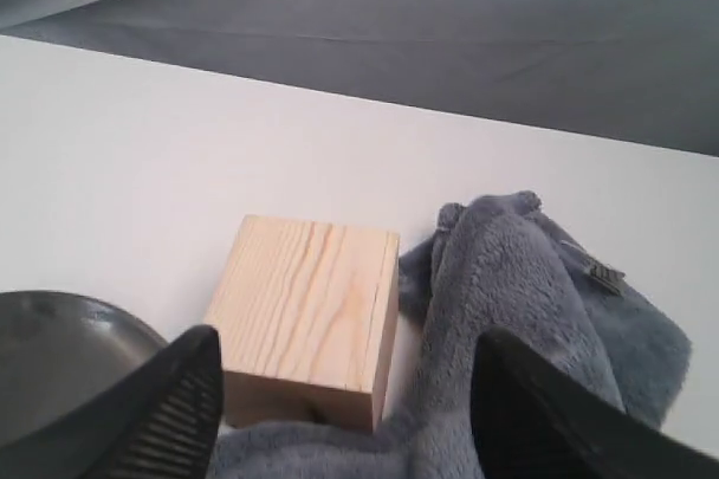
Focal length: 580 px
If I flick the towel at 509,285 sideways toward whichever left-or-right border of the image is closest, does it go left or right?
right

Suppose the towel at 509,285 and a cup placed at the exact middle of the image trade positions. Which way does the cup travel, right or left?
right

